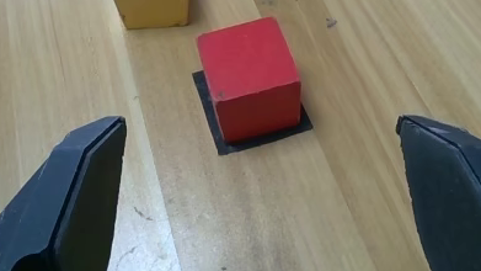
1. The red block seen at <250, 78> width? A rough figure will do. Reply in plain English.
The real width of the red block seen at <250, 78> is roughly 4 cm.
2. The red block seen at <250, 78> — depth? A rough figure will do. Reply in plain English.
The camera is separated from the red block seen at <250, 78> by 22 cm.
